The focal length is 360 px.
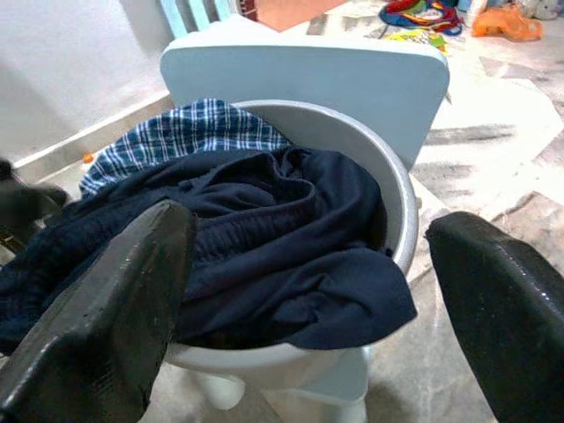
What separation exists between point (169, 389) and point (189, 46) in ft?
2.466

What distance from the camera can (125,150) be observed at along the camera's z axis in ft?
1.368

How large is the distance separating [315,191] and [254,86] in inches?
8.83

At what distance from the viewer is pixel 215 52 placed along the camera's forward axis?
1.551 ft

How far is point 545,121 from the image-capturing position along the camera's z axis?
3.942 ft

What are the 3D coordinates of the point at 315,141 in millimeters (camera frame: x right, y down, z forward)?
(46, -93, 474)

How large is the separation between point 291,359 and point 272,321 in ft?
0.125

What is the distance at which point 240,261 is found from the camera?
303 mm

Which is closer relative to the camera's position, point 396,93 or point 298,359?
point 298,359

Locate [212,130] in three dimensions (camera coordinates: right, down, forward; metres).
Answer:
(-0.089, -0.105, 0.462)

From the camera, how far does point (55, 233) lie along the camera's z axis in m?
0.312

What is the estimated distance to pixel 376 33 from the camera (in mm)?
1632

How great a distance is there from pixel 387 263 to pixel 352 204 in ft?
0.298

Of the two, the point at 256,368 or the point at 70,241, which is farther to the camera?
the point at 70,241

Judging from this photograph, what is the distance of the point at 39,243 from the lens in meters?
0.299

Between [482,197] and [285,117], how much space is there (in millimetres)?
827

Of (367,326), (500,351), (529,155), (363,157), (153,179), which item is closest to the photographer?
(500,351)

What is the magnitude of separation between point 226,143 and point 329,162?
0.143 metres

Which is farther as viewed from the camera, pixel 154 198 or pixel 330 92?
pixel 330 92

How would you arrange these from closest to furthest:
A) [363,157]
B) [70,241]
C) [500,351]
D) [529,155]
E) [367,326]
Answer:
1. [500,351]
2. [367,326]
3. [70,241]
4. [363,157]
5. [529,155]

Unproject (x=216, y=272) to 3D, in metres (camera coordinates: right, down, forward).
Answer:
(-0.053, 0.051, 0.294)

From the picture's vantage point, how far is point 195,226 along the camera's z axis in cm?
10.1

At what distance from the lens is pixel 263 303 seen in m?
0.302
